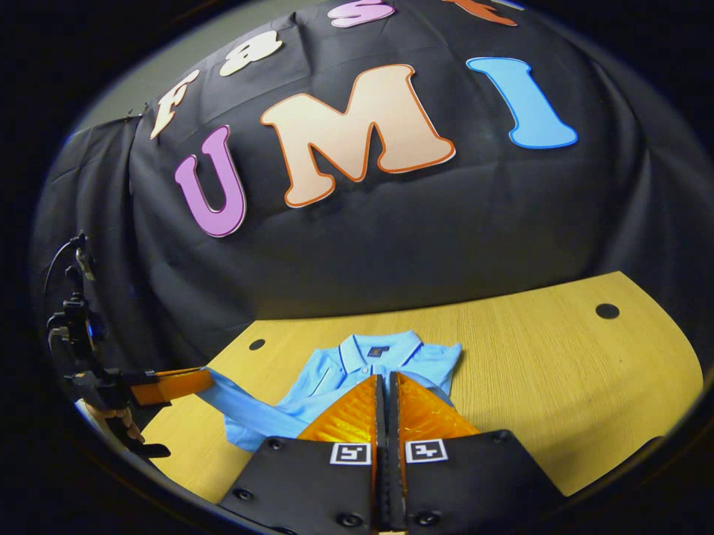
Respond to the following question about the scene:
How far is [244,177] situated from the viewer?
46.7cm

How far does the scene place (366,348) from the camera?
0.452 meters

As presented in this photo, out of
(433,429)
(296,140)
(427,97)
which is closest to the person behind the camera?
(433,429)

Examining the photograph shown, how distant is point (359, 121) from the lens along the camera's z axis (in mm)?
367

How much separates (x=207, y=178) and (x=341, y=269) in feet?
1.469

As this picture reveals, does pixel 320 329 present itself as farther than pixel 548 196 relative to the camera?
Yes

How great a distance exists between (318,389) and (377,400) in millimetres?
317

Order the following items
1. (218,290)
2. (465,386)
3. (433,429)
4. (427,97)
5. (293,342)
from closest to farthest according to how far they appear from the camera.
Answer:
(433,429) < (465,386) < (427,97) < (293,342) < (218,290)

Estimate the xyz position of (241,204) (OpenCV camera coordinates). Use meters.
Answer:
(-0.277, -0.167, 0.495)

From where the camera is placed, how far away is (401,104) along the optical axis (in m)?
0.337

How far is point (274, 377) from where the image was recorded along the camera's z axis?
433 mm

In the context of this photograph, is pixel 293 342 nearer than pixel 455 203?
No

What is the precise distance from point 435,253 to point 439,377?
266 millimetres

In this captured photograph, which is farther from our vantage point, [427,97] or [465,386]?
[427,97]

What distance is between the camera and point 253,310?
653 millimetres

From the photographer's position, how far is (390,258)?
0.482 meters

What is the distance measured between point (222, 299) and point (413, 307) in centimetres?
55.5

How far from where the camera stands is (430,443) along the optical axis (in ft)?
0.187

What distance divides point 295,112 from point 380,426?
0.562 metres

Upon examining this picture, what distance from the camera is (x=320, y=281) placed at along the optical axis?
56.1 centimetres

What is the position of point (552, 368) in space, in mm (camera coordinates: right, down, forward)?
(279, 168, 226)

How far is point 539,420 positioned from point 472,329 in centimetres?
24.3

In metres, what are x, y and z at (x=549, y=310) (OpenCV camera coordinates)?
(0.364, 0.094, 0.336)
